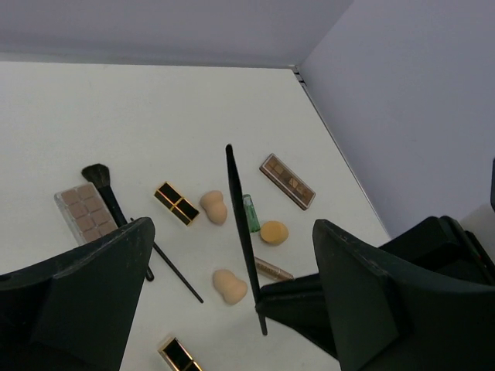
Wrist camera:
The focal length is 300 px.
The approach depth from the fingertips to the black brush @ (97, 173) is about 21.2 cm.
To line the gripper up with the black brush @ (97, 173), it needs to move 20.9 cm to the left.
